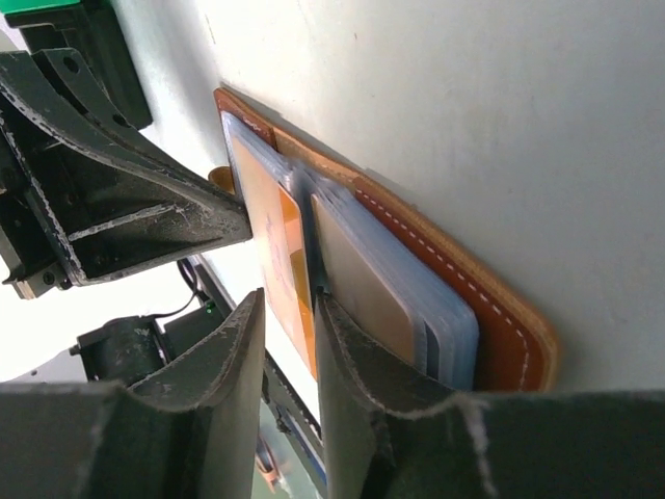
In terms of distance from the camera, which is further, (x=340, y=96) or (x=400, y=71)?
(x=340, y=96)

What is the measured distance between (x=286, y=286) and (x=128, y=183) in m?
0.084

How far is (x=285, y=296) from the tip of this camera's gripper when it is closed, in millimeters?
26

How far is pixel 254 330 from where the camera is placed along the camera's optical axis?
0.118 m

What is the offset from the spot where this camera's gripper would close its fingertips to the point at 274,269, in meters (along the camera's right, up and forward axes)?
(-0.009, 0.009, 0.027)

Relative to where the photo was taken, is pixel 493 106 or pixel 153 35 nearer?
pixel 493 106

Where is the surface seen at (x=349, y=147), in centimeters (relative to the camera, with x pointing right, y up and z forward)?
(0.4, 2.3, 10.2)

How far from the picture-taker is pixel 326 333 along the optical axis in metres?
0.114

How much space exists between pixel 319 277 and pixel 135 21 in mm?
246

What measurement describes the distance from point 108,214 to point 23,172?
0.038 m

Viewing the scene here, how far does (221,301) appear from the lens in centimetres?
48.4

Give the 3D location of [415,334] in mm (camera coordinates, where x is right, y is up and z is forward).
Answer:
(16, -17, 90)

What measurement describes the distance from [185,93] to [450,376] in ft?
0.686

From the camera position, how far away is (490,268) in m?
0.079

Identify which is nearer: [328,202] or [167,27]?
[328,202]

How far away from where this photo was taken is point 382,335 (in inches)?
4.28

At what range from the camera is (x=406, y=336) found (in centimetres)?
9.4

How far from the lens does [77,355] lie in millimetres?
412

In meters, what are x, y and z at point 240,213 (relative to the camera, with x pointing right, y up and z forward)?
(-0.039, 0.015, 0.186)

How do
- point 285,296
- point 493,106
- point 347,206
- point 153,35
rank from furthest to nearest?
1. point 153,35
2. point 285,296
3. point 347,206
4. point 493,106

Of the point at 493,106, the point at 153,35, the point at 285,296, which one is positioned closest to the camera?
the point at 493,106

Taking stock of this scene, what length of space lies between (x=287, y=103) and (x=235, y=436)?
8.6 cm

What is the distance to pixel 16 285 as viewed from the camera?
17.9cm

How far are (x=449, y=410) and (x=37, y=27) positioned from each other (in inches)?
16.43

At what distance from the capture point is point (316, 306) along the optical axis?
139 mm

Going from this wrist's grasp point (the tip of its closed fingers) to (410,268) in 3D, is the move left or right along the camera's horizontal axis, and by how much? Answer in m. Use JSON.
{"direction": "right", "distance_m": 0.030}

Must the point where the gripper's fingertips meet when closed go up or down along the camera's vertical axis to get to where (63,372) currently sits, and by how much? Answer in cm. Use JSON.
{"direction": "down", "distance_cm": 10.0}
